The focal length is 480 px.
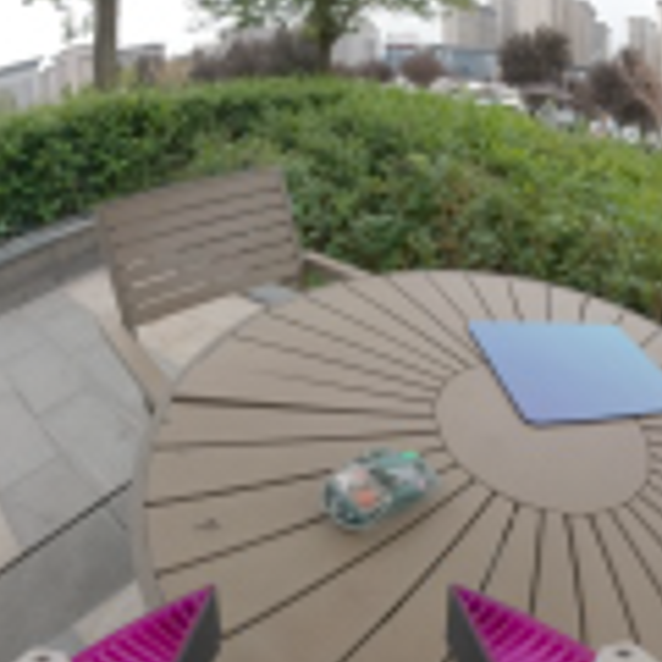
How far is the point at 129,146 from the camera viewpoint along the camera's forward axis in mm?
3072

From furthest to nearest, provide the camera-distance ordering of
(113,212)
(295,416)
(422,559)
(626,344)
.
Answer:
1. (113,212)
2. (626,344)
3. (295,416)
4. (422,559)

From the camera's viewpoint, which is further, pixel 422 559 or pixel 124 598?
pixel 124 598

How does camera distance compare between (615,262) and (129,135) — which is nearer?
(615,262)

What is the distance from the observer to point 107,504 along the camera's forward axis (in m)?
1.303

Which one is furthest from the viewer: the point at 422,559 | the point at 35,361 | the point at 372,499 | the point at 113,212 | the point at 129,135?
the point at 129,135

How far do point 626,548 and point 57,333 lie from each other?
255.9 centimetres

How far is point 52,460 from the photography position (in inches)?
57.03

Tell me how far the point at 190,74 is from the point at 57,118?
3.020m

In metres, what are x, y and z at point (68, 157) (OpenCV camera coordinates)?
(-1.738, -1.246, 2.753)

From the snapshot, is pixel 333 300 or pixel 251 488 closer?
pixel 251 488

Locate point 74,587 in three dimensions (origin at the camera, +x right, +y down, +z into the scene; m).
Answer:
(-0.705, 0.659, 1.030)

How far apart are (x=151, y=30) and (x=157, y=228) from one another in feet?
16.902

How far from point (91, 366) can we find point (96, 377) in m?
0.108

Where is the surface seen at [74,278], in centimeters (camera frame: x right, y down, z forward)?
(-165.9, -40.1, 282.8)

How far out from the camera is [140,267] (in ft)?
3.314

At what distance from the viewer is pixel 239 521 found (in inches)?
13.90

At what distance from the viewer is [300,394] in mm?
500

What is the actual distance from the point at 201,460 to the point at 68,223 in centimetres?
305.2

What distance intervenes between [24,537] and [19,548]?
0.045 meters

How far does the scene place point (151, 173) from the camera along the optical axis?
331.4 centimetres

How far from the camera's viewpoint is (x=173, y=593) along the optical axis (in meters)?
0.291

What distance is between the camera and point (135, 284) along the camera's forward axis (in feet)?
3.330
